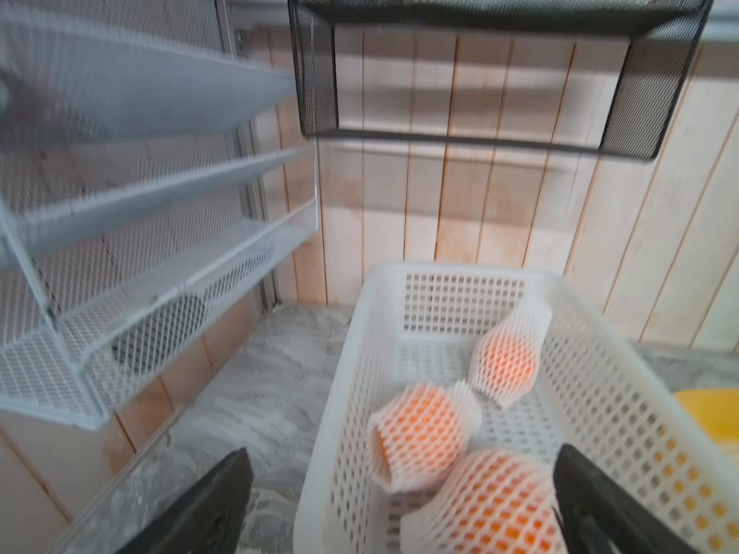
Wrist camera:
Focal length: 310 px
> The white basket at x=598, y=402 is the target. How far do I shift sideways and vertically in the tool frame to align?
17.5 cm to the right, then 12.4 cm down.
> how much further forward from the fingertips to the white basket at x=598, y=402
~13.8 cm.
